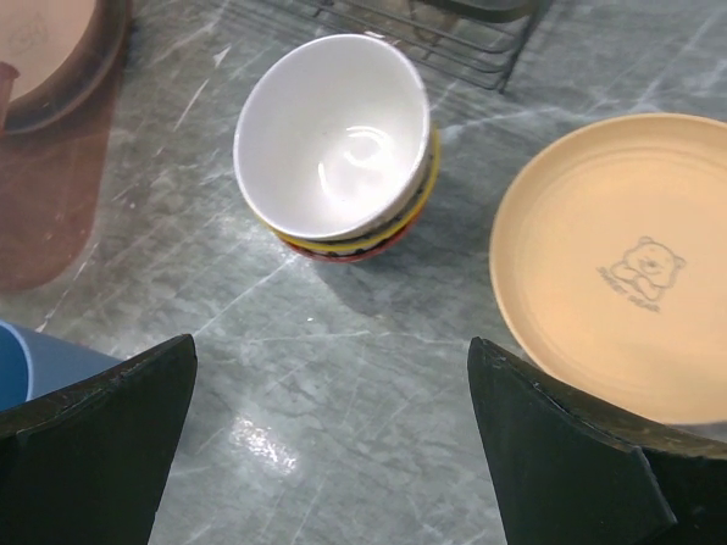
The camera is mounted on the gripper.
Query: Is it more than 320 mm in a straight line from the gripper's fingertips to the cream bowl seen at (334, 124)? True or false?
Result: false
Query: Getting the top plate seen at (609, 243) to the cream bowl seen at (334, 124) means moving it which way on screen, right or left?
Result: left
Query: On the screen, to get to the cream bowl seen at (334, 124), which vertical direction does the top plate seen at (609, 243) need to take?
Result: up
